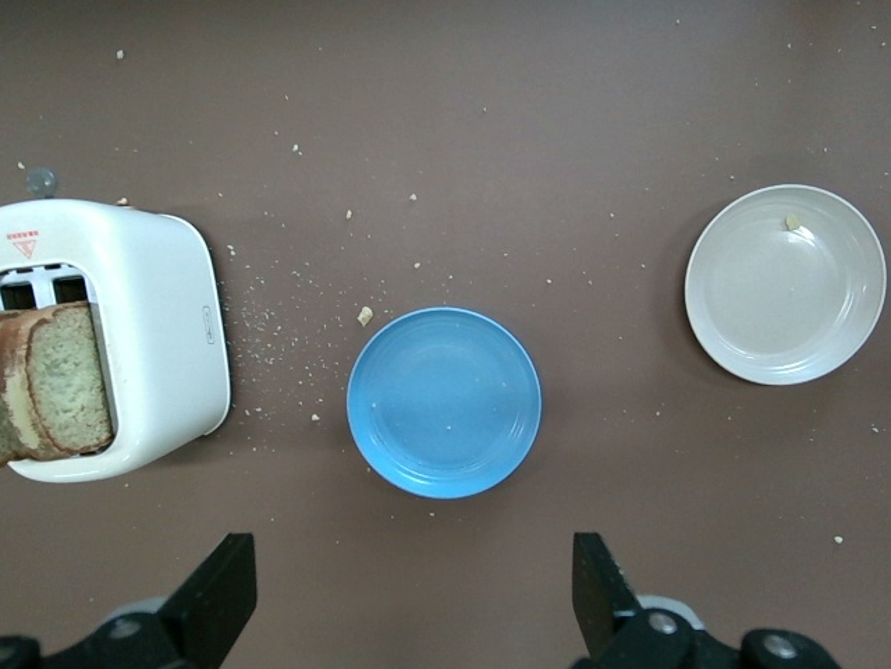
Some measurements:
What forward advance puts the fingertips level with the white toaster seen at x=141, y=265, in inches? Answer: 10.8 inches
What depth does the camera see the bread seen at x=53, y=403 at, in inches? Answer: 14.3 inches
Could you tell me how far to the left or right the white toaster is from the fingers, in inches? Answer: Left by 9.4 inches
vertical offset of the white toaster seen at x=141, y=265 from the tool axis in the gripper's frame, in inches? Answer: Up by 3.9 inches
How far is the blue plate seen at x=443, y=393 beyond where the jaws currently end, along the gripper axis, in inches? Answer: 15.7 inches
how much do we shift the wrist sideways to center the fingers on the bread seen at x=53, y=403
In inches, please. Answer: Left by 10.2 inches
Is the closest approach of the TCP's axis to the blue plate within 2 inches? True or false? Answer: True
